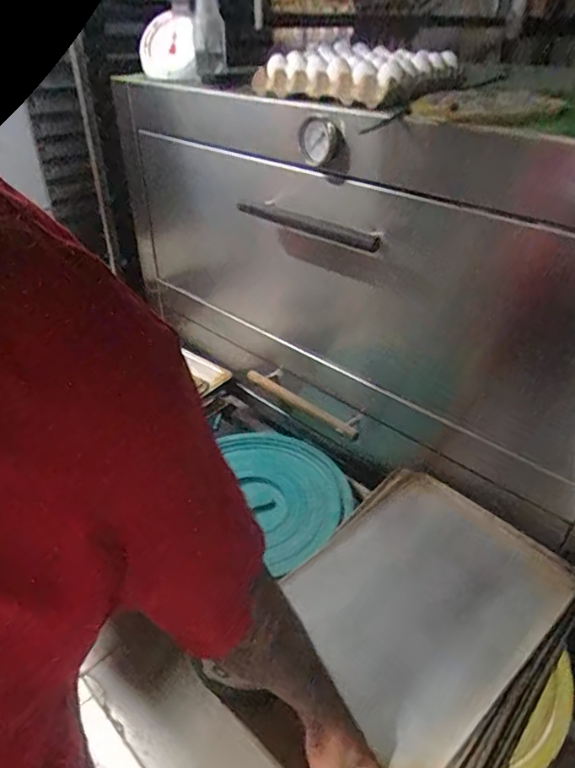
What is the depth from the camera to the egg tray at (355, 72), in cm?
94.8
